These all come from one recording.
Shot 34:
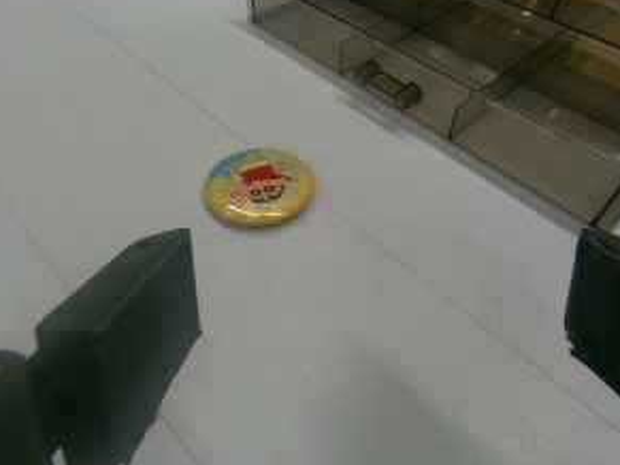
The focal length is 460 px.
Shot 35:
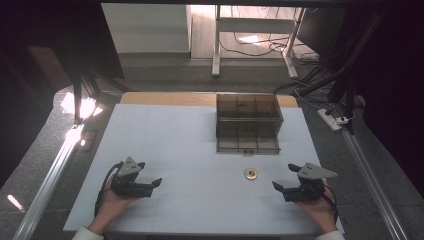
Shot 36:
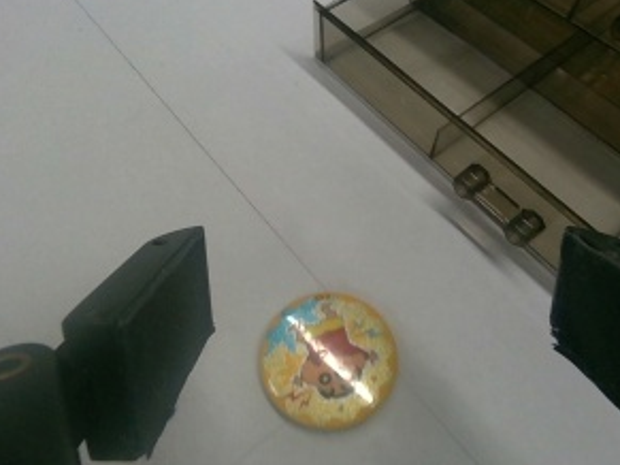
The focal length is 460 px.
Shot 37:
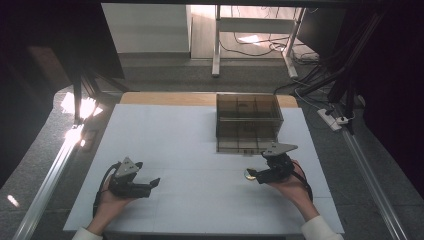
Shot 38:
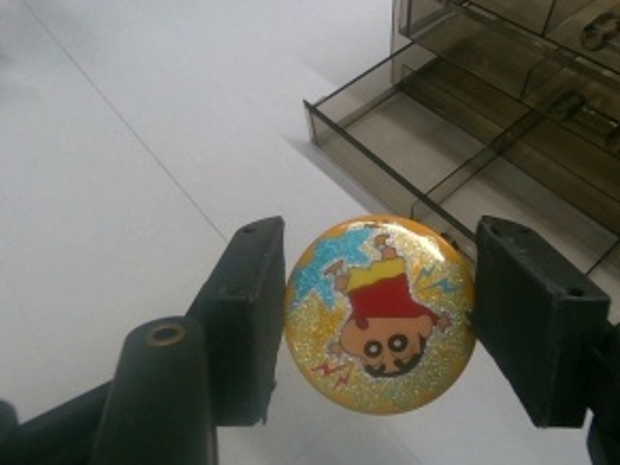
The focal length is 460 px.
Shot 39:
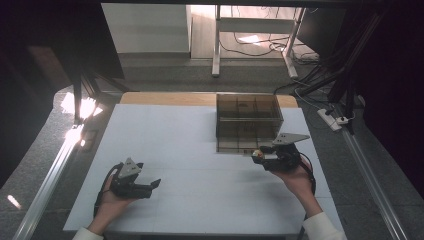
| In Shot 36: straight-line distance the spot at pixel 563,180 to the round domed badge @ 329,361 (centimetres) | 12.3 |
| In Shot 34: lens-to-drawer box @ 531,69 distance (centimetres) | 23.4 |
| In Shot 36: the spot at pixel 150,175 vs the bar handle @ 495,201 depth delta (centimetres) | 2.6 |
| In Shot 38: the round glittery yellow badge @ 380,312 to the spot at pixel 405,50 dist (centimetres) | 20.1 |
